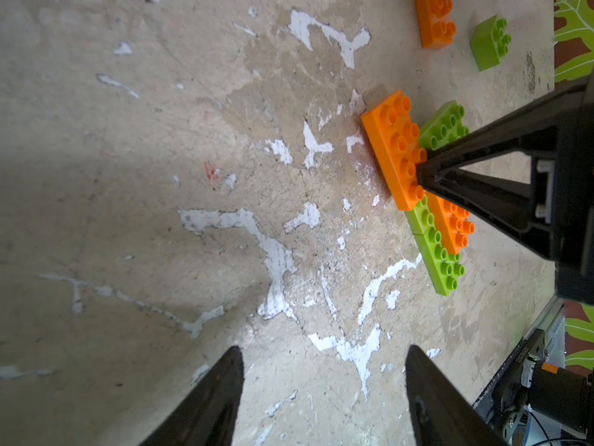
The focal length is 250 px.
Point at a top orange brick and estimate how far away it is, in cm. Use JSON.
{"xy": [393, 132], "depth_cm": 15.0}
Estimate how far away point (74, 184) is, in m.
0.080
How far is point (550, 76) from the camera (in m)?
0.448
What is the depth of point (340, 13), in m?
0.146
